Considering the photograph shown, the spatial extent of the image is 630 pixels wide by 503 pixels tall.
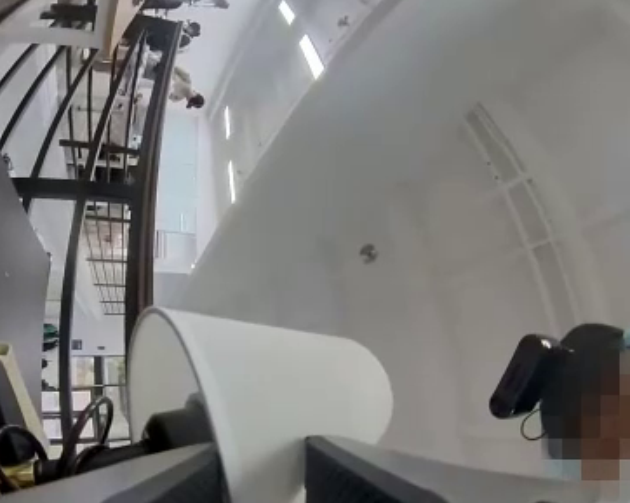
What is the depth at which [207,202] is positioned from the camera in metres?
5.130

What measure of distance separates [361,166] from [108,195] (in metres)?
2.463

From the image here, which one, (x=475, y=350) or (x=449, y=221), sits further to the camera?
(x=449, y=221)

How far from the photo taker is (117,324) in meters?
4.997

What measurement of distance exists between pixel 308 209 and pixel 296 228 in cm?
36.9

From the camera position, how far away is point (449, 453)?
201.2 centimetres

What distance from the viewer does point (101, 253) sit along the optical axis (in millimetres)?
3349

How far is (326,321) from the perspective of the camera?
366.3 cm

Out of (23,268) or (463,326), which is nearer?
(23,268)

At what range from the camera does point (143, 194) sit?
2.436 feet

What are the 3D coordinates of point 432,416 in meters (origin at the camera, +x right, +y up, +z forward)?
(1.258, -1.569, 2.266)

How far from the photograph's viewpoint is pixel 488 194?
2.286 m

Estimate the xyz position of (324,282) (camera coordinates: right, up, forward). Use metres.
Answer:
(0.144, -0.442, 3.785)

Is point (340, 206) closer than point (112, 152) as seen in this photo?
No

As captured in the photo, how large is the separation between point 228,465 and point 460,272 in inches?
107.14

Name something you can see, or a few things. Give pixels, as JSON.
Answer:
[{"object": "tall white drum shade", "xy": [277, 380]}]

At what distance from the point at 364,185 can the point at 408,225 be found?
63.9 centimetres

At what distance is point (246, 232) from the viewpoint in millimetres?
3420
